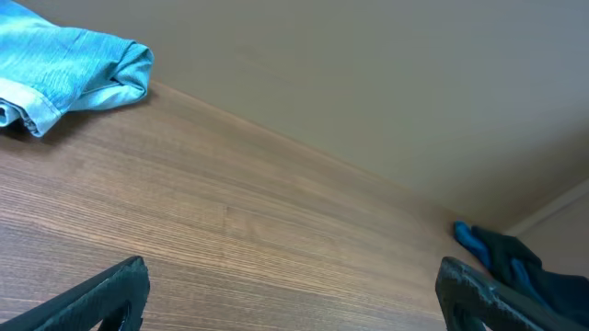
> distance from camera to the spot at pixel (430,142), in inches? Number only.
28.0
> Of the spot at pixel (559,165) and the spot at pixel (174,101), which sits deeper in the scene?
spot at pixel (559,165)
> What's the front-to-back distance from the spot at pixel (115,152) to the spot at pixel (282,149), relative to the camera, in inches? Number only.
9.5
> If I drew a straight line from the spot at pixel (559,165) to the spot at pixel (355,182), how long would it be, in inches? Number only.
24.3
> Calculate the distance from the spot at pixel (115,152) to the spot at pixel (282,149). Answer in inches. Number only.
12.0
